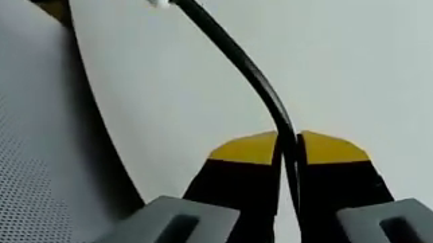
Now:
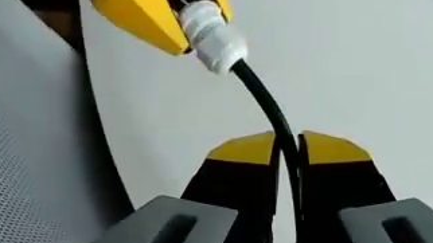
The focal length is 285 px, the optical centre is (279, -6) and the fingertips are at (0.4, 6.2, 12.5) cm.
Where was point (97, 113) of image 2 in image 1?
[91, 93]
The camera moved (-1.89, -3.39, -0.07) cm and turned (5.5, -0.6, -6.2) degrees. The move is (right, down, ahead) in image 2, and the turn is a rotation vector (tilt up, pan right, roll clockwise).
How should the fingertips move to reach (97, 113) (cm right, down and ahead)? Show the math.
In image 1: (91, 93)
Lens distortion: too large to triangulate
Estimated depth ~ 24.9 cm
Right of the camera ~ -20.2 cm
Down from the camera ~ 13.2 cm
From the fingertips = (right, down, depth) - fingertips = (-20.2, 13.2, 24.9) - (0.4, 6.2, 12.5) = (-20.6, 7.0, 12.4) cm
Between the fingers? no
